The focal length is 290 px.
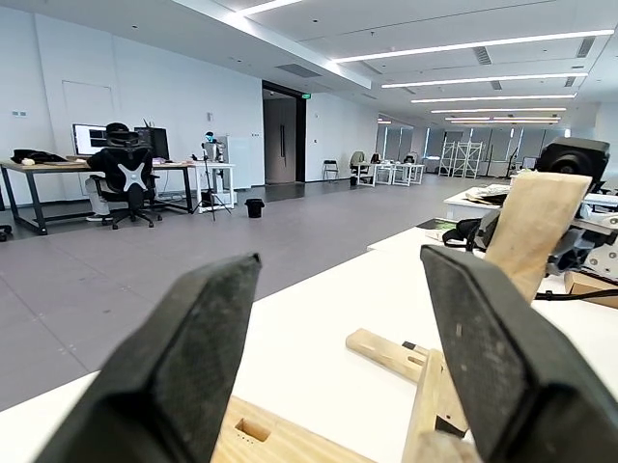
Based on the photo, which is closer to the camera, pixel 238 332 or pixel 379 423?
pixel 238 332

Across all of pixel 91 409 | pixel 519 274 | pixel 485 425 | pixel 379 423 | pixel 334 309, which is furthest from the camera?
pixel 334 309

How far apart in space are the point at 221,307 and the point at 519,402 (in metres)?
0.07

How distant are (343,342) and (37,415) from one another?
362 mm

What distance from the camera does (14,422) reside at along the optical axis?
28.3 centimetres

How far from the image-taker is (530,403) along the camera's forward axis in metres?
0.05

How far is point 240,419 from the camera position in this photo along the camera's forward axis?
26.3 centimetres

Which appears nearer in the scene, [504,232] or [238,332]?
[238,332]

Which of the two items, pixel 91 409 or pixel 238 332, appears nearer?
pixel 91 409

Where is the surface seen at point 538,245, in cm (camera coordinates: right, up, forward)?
(15.0, 0.1, 20.4)

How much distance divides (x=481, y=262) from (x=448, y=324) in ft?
0.06

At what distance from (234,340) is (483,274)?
0.213 ft

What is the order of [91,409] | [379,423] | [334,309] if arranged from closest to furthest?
[91,409], [379,423], [334,309]

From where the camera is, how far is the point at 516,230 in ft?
0.70

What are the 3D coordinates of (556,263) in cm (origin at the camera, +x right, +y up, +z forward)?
(16.7, -1.2, 20.8)

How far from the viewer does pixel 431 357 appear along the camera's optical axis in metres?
0.27

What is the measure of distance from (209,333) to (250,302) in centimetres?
2.5

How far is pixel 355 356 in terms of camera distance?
422 mm

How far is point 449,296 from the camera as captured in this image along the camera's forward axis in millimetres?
77

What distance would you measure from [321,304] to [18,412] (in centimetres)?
41.0

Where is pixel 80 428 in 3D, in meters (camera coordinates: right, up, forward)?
(-0.036, -0.027, 0.044)

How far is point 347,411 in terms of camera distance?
0.34 meters

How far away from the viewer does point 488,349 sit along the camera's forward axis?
0.204 ft
